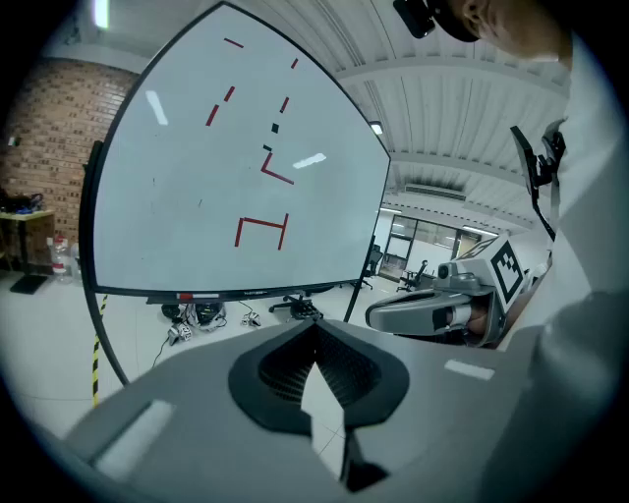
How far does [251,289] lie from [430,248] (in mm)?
5668

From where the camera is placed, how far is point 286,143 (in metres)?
0.395

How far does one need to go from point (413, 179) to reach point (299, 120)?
370.3cm

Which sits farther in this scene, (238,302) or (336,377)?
(238,302)

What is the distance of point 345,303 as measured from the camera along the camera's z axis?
2.652 meters

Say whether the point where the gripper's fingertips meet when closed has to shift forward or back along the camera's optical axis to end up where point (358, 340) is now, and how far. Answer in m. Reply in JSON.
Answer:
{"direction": "back", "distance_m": 0.040}

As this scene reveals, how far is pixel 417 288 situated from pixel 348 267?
4233 millimetres

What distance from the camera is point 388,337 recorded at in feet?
0.224

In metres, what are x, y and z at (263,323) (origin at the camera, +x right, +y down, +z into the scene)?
(-0.569, 0.825, 1.469)

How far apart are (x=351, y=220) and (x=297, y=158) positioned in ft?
1.348

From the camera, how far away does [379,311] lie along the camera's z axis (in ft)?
0.441

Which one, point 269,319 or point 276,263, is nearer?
point 276,263

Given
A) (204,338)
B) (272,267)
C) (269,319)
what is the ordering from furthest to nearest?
(269,319) → (204,338) → (272,267)

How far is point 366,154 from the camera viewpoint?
2.260ft

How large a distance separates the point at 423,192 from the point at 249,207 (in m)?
4.034

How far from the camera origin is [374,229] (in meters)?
0.966

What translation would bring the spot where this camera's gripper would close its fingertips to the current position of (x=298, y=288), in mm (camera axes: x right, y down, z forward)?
(-80, 111, 485)

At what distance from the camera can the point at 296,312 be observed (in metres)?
1.540

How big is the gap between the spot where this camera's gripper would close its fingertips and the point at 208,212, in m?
0.365

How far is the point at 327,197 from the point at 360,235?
35.7 centimetres

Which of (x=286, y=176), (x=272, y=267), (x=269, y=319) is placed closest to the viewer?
(x=286, y=176)

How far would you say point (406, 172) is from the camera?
9.236ft

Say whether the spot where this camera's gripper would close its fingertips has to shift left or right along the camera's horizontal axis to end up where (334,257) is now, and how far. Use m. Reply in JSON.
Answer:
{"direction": "right", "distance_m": 0.084}

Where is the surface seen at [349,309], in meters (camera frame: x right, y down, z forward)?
(0.247, 0.453, 1.029)

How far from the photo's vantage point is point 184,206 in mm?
267

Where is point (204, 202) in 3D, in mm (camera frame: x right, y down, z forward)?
(-266, -110, 298)
